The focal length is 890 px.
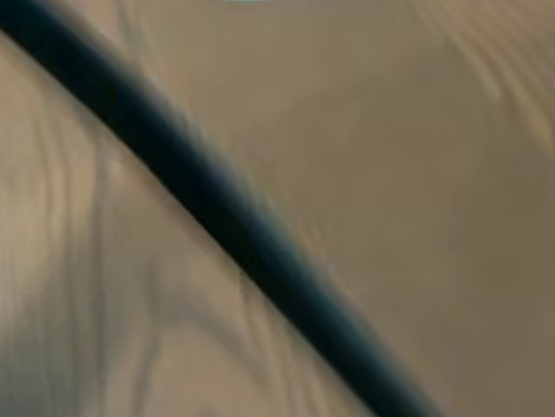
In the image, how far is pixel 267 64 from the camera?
613mm

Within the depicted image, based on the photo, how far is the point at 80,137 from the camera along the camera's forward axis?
619 mm

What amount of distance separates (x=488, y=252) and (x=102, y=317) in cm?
20.7

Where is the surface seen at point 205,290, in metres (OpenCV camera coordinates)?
(-0.038, 0.043, 0.465)

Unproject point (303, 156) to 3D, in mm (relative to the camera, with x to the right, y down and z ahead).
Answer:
(15, -30, 522)

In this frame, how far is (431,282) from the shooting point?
420 millimetres

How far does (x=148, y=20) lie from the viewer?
72.0 centimetres

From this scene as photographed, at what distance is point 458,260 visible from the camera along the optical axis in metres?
0.42

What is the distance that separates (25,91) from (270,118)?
0.24 meters

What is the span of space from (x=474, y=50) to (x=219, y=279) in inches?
8.55

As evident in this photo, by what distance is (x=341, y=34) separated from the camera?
0.61 meters

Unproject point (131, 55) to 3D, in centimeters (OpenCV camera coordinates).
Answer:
(-11.1, -11.6, 68.2)

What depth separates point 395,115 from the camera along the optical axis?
1.717ft

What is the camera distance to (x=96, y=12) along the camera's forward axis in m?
0.76

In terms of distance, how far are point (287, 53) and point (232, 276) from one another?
0.21 m

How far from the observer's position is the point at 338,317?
421 millimetres
